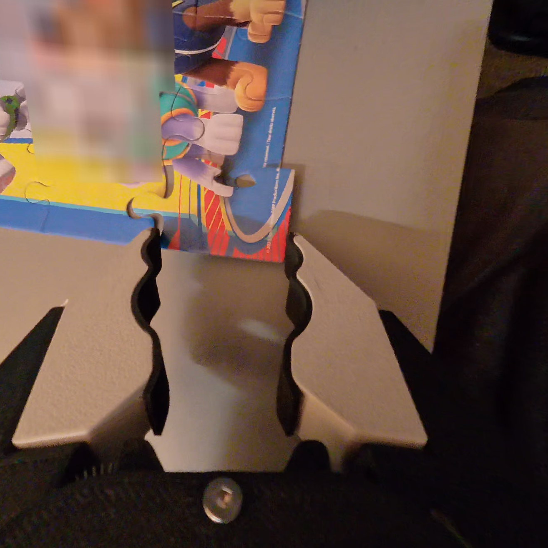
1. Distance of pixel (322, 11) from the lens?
7.1 inches
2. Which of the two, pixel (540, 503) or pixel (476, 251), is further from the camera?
pixel (476, 251)
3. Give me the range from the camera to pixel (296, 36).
7.0 inches
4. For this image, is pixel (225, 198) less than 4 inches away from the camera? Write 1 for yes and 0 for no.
0
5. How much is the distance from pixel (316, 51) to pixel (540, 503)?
8.8 inches
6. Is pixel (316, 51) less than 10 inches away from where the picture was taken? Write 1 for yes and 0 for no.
1
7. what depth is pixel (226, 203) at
6.2 inches
